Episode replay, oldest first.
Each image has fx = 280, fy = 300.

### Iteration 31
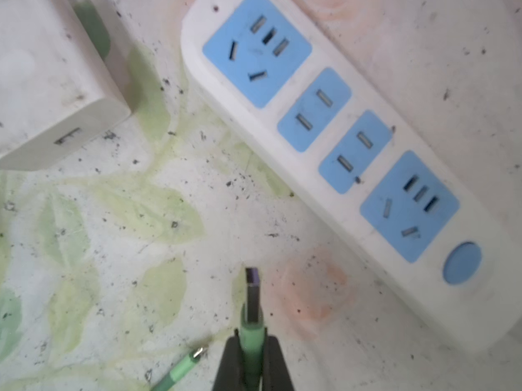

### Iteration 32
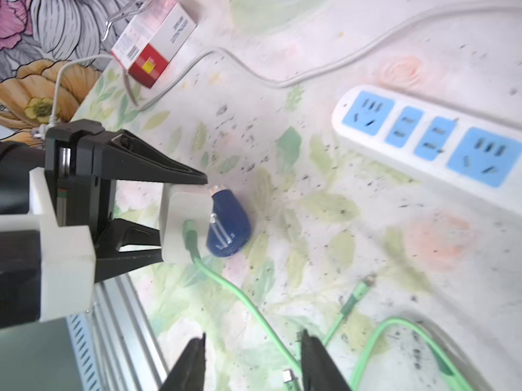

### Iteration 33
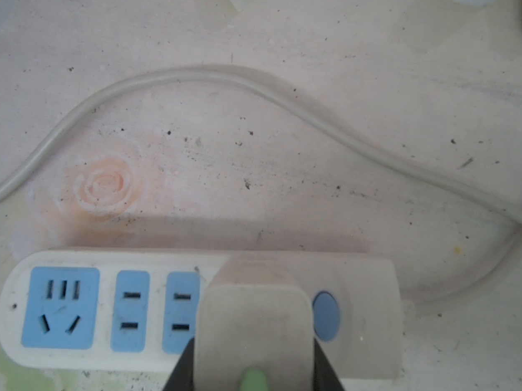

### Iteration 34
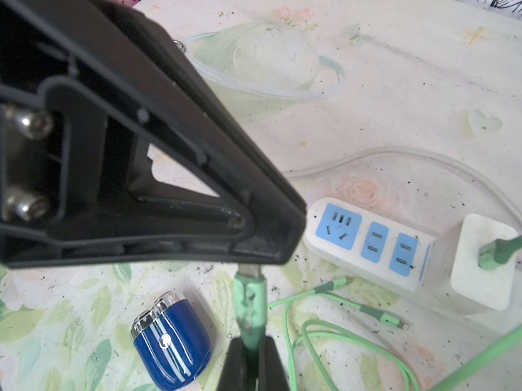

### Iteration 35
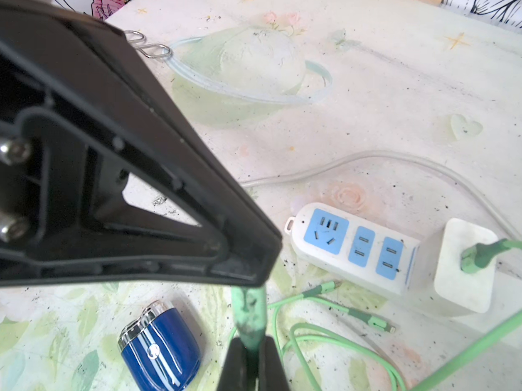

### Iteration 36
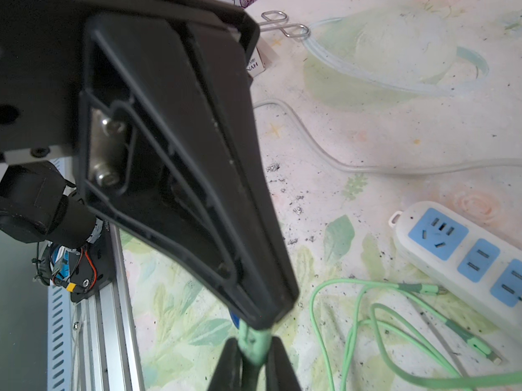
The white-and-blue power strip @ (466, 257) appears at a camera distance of 9 inches.
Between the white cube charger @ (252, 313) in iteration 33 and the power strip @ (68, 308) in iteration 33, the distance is 4 inches.
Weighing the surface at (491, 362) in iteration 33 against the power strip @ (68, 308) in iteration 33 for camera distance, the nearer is the power strip @ (68, 308) in iteration 33.
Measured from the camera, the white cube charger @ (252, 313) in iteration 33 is 3 inches away.
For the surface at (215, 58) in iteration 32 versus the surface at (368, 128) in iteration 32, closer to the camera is the surface at (368, 128) in iteration 32.
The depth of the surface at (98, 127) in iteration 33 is 7 inches.
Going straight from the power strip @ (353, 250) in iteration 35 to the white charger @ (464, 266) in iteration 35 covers 3 inches.
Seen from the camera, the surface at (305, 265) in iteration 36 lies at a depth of 12 inches.
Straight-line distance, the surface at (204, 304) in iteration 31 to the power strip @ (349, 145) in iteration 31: 4 inches.
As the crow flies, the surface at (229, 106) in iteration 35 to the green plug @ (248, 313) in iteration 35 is 13 inches.
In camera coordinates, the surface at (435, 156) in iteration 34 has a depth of 12 inches.
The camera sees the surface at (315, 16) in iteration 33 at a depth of 8 inches.
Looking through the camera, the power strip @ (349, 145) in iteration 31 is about 5 inches away.
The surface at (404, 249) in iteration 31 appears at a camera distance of 5 inches.
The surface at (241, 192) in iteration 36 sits 3 inches from the camera.
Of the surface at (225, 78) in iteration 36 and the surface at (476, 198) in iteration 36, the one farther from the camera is the surface at (476, 198) in iteration 36.
